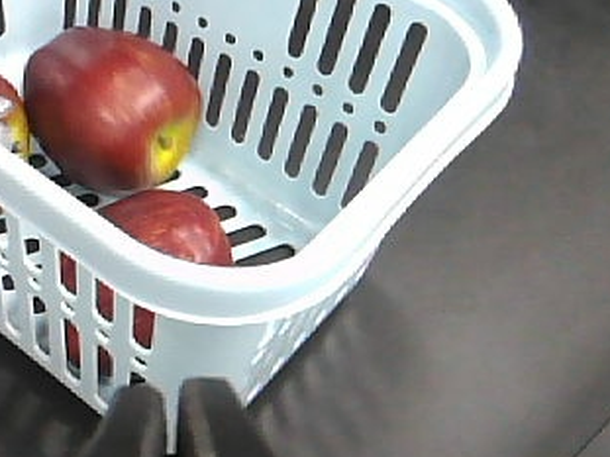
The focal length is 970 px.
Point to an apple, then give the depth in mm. <114, 104>, 422 mm
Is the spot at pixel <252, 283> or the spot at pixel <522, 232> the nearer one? the spot at pixel <252, 283>
